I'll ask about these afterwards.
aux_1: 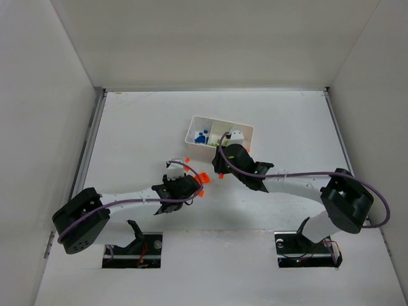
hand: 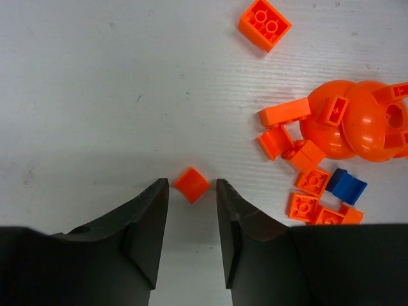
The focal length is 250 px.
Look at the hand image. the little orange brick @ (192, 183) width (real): 17 millimeters
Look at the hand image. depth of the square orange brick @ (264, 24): 137 millimeters
